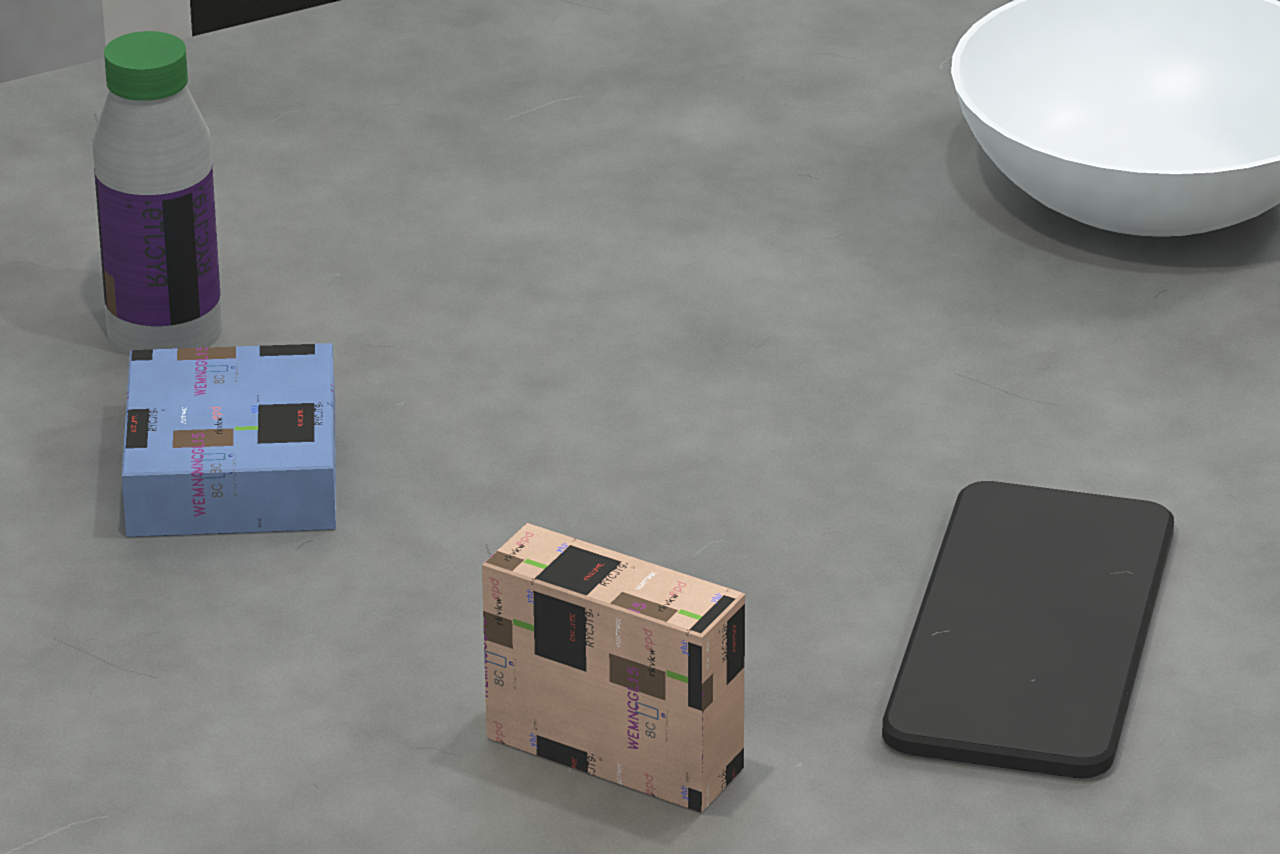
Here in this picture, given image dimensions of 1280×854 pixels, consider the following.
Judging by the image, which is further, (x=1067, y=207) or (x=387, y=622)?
(x=1067, y=207)

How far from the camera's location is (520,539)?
1.516m

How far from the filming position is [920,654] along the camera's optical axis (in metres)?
1.568

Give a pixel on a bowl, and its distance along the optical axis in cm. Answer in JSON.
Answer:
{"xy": [1130, 108], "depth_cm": 188.9}

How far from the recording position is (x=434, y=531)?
164.8cm

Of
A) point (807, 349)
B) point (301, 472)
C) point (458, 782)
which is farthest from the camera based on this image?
point (807, 349)

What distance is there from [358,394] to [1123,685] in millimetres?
333

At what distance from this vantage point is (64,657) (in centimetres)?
158.4

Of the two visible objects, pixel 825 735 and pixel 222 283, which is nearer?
pixel 825 735

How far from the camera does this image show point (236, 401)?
167.1 cm

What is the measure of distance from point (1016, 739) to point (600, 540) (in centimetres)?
19.1

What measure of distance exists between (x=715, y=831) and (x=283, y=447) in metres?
0.243

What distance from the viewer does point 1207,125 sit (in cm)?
188.1

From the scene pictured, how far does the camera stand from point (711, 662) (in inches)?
58.31

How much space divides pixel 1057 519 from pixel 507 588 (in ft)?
0.766

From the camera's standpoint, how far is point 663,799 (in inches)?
59.59

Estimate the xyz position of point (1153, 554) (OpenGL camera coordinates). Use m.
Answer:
(0.179, -0.045, -1.618)

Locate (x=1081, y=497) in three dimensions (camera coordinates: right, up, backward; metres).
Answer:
(0.157, -0.025, -1.649)

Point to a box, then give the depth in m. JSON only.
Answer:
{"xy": [614, 666], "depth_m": 1.496}
